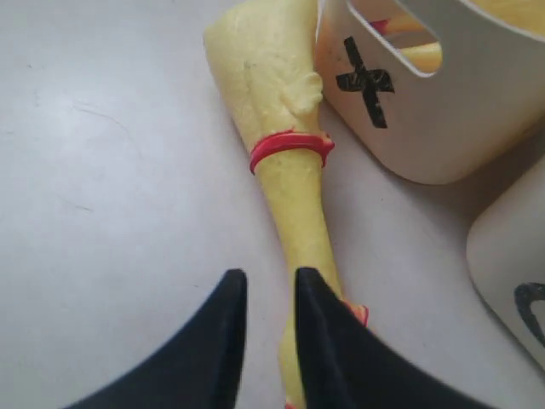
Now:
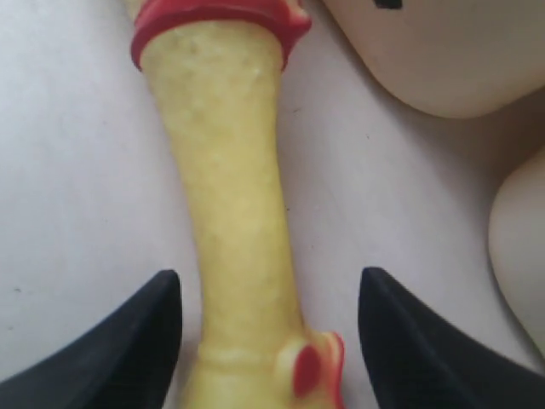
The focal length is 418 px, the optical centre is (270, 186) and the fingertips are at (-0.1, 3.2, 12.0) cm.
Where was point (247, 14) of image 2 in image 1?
[303, 145]
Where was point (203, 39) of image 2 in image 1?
[283, 158]
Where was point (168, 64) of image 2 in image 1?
[268, 170]
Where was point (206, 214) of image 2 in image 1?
[290, 238]
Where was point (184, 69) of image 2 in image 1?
[275, 172]
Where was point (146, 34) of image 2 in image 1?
[257, 158]
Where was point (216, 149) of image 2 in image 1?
[291, 206]
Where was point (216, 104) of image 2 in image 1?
[291, 186]
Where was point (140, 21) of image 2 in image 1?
[254, 152]
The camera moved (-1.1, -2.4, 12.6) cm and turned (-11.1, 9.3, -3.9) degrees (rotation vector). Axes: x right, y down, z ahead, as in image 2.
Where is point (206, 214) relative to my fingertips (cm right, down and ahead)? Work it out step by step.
Match in image 1: (290, 238)
Lens distortion: small
Without the rotation = (290, 238) rotated by (11.1, -9.3, 3.9) degrees = (221, 156)
Disparity in y = 156 − 214 = -58 px
Pixels from centre = 156 − 186 = -30 px
Depth = (focal length × move down − pixels from centre × move ahead) / disparity = (418 × (-2.4) − (-30) × 12.6) / (-58) = (-1003.2 − (-378)) / (-58) = -625.2 / (-58) = 10.8 cm
Right of the camera = (x − centre x) × depth / focal length = (206 − 270) × 10.8 / 418 = -1.7 cm
Down from the camera = (y − centre y) × depth / focal length = (214 − 186) × 10.8 / 418 = 0.7 cm
Offset = (right, down, depth) − fingertips = (-1.7, 0.7, 10.8) − (-0.1, 3.2, 12.0) = (-1.6, -2.5, -1.2) cm
Would closing now pinch that exact spot? no
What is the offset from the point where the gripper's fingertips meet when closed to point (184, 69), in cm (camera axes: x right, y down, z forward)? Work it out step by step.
Match in image 1: (275, 172)
Lens distortion: small
Without the rotation = (275, 172) rotated by (11.1, -9.3, 3.9) degrees = (210, 87)
Disparity in x = 210 − 184 = 26 px
Pixels from centre = 210 − 270 = -60 px
Depth = (focal length × move right − pixels from centre × move ahead) / disparity = (418 × (-1.1) − (-60) × 12.6) / 26 = (-459.8 − (-756)) / 26 = 296.2 / 26 = 11.4 cm
Right of the camera = (x − centre x) × depth / focal length = (184 − 270) × 11.4 / 418 = -2.3 cm
Down from the camera = (y − centre y) × depth / focal length = (69 − 186) × 11.4 / 418 = -3.2 cm
Offset = (right, down, depth) − fingertips = (-2.3, -3.2, 11.4) − (-0.1, 3.2, 12.0) = (-2.2, -6.4, -0.6) cm
Would closing now pinch that exact spot? no
